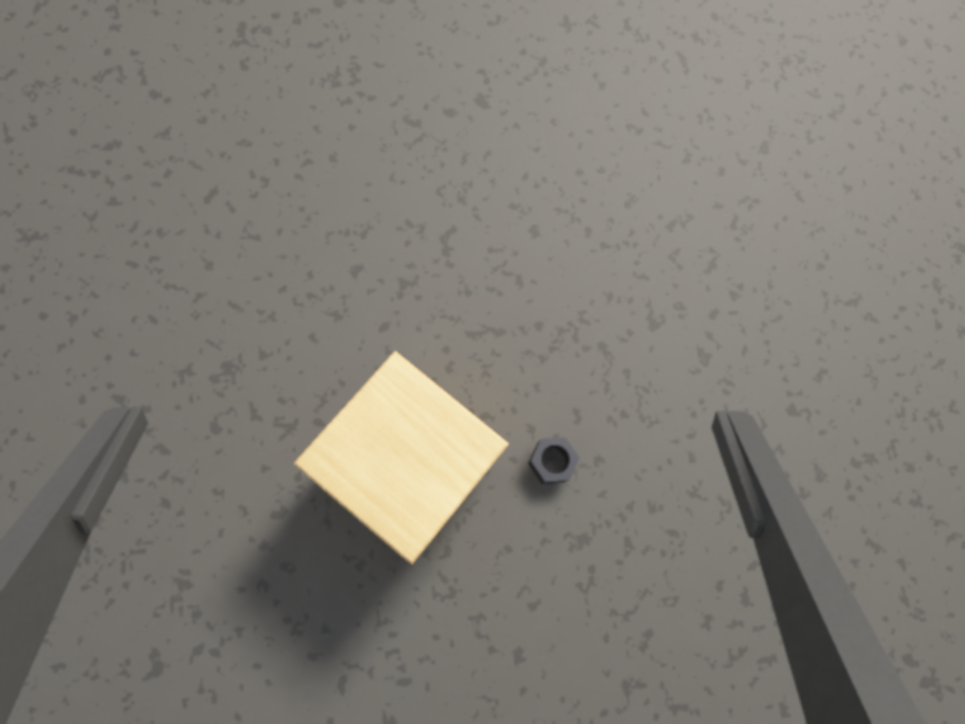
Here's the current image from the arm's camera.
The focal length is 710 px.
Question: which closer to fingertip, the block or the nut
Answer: The block.

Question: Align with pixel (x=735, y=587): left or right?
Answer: Right.

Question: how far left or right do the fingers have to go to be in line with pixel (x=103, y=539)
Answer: Left: 4.9 inches.

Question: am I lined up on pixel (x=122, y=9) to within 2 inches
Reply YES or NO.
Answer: NO.

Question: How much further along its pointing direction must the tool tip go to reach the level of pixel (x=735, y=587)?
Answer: 2.4 inches.

